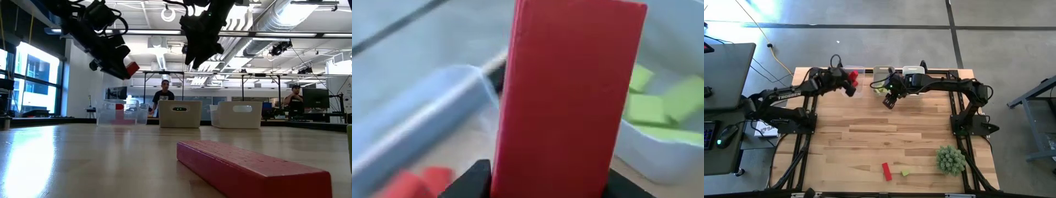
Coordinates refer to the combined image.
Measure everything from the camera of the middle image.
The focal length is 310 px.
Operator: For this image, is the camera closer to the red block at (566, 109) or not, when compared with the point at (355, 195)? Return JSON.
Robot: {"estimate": true}
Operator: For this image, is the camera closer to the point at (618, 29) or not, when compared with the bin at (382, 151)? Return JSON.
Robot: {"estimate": true}
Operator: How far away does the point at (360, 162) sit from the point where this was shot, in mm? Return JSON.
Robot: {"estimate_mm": 246}
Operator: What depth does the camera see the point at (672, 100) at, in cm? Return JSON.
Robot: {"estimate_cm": 30.3}
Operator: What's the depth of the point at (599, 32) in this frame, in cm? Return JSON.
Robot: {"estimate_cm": 7.2}
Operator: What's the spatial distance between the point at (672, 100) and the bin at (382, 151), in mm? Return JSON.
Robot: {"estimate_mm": 267}
